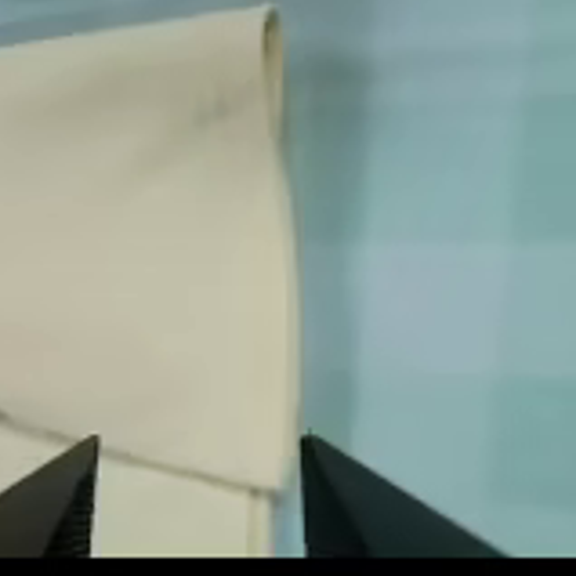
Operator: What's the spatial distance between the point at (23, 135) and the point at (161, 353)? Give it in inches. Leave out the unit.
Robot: 3
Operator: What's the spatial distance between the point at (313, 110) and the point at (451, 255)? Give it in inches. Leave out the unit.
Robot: 2
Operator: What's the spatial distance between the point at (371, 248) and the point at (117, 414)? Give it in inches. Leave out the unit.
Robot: 4
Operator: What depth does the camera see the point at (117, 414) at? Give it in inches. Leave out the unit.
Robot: 11
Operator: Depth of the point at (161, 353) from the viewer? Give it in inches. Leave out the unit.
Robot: 10
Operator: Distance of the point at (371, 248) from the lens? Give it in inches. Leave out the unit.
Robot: 10
